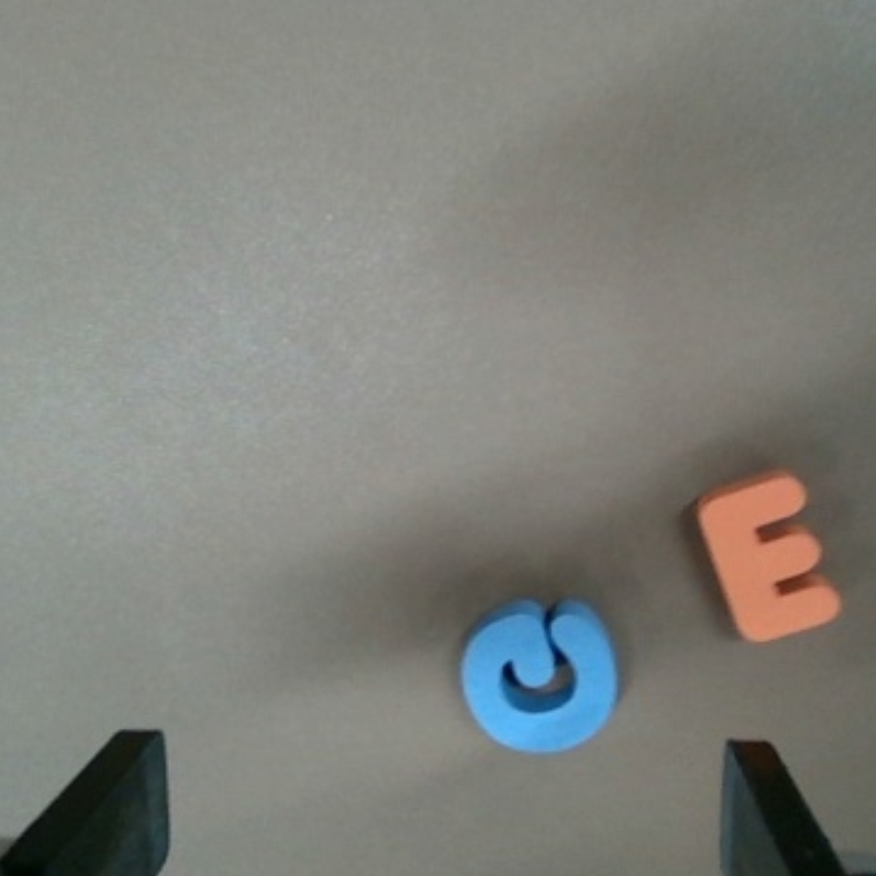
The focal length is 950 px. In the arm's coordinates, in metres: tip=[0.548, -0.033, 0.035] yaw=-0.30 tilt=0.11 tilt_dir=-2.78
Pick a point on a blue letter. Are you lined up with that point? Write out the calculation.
Blue letter: pixel (545, 674)
Going straight down, the gripper lands at: (470, 698)
Gap right in the image ≈ 0.015 m
Gap up in the image ≈ 0.006 m
Image right, in the arm's axes = (cos(yaw), sin(yaw)) = (cos(-0.30), sin(-0.30)) = (0.955, -0.296)
Image up, in the arm's axes = (-sin(yaw), cos(yaw)) = (0.296, 0.955)
Move = gap right × image right + gap up × image up = 0.015 × (0.955, -0.296) + 0.006 × (0.296, 0.955) = (0.016, 0.001) m
New position = tip + move = (0.548, -0.033) + (0.016, 0.001) = (0.564, -0.032) m
Length of the move = √(0.016² + 0.001²) = 0.016 m
Lined up (within 0.02 m)? 0.016 < 0.02, so yes
